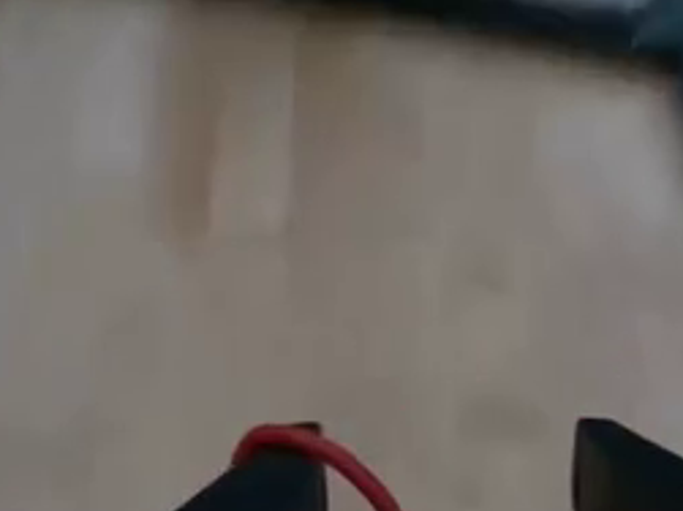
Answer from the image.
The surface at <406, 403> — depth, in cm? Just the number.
42.9
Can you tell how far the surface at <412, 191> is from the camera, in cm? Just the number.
53.9
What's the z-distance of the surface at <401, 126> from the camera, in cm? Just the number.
58.1
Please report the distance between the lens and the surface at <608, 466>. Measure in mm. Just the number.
90
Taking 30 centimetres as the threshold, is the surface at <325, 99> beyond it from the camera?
yep
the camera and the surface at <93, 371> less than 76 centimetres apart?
yep
